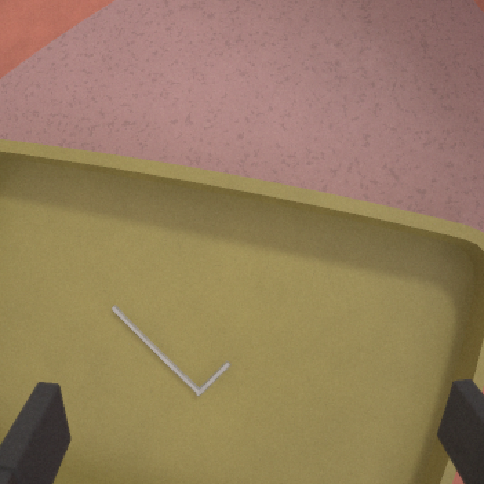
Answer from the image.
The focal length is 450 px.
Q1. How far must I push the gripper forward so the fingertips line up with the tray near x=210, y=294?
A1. I'd say 139 millimeters.

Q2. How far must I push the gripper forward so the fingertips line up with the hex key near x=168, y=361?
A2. I'd say 125 millimeters.

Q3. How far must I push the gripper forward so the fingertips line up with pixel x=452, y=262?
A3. I'd say 129 millimeters.

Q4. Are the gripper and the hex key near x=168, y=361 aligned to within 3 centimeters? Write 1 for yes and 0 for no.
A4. 0

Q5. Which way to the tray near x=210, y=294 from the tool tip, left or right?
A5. Confirmed: left.

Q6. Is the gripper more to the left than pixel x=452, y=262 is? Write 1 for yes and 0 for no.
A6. 1

